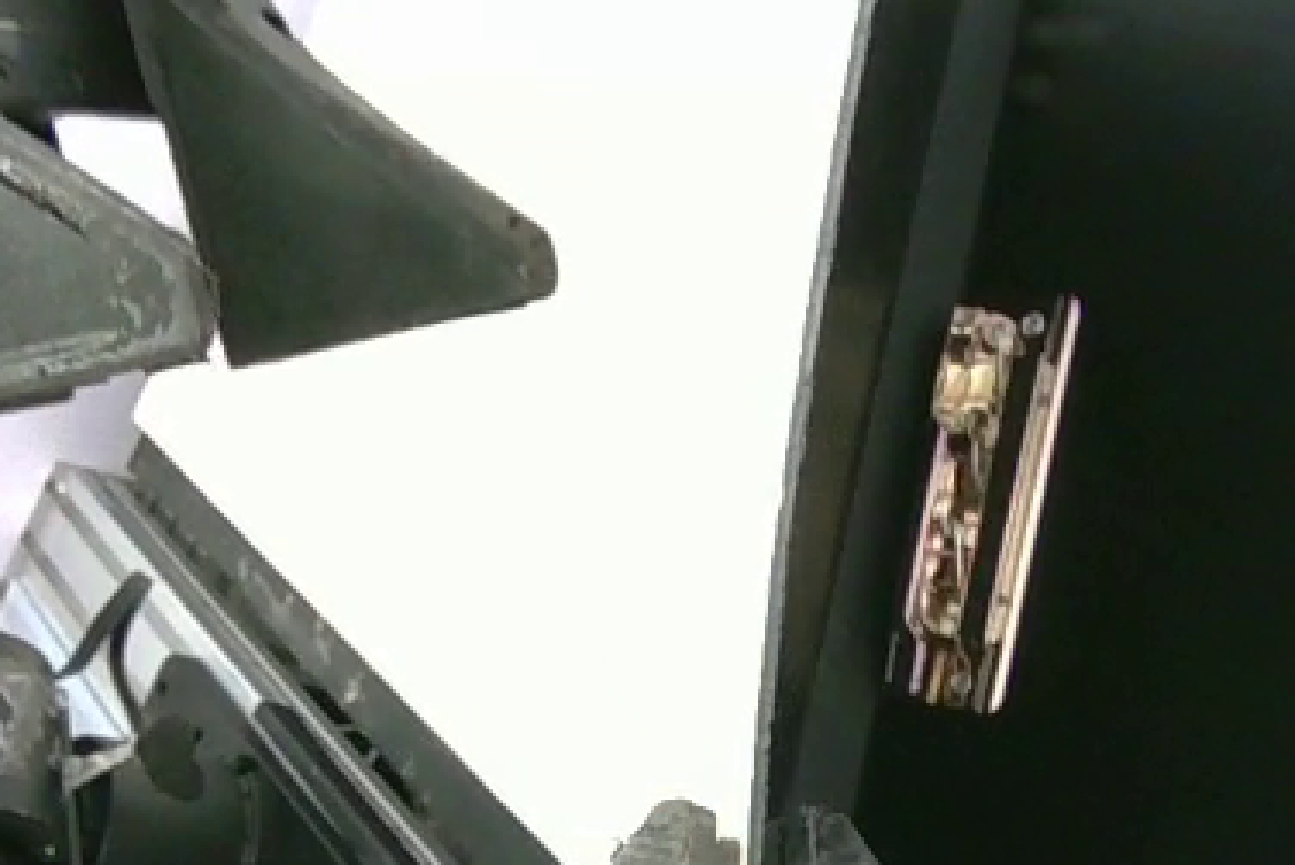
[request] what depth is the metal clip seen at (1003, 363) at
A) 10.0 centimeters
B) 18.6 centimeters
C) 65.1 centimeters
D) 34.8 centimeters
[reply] D)
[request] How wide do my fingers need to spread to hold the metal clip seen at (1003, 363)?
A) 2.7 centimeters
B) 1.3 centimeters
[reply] A)
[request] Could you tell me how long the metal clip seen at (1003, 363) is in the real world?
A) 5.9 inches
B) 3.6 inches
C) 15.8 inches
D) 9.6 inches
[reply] B)
